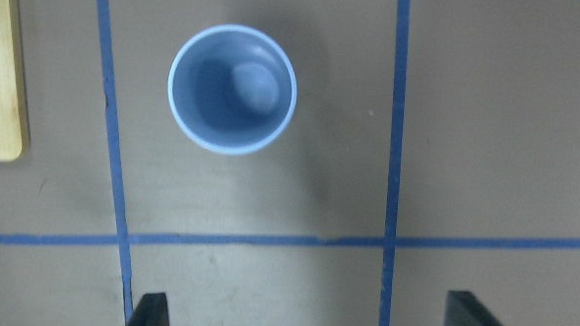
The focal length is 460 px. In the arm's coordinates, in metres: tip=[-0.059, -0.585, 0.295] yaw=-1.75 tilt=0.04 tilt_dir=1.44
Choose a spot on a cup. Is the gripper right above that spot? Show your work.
Cup: pixel (232, 88)
Spot straight below the gripper: (305, 177)
Error right in the image ≈ -0.058 m
Error up in the image ≈ 0.076 m
Image right, in the arm's axes = (cos(yaw), sin(yaw)) = (cos(-1.75), sin(-1.75)) = (-0.178, -0.984)
Image up, in the arm's axes = (-sin(yaw), cos(yaw)) = (0.984, -0.178)
Move = error right * image right + error up * image up = -0.058 * (-0.178, -0.984) + 0.076 * (0.984, -0.178) = (0.085, 0.044) m
Goal = tip + move = (-0.059, -0.585) + (0.085, 0.044) = (0.026, -0.541) m
Length of the move = sqrt(0.085^2 + 0.044^2) = 0.096 m
Lined up (within 0.02 m)? 0.096 >= 0.02, so no
